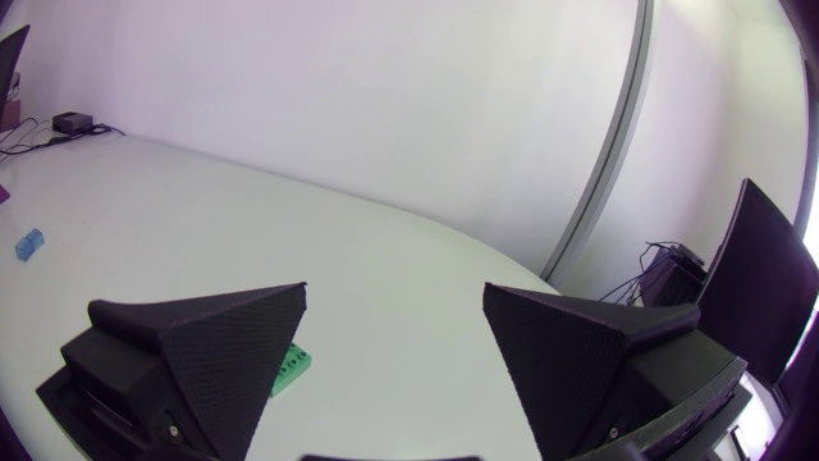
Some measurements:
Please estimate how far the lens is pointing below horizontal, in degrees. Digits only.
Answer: 23
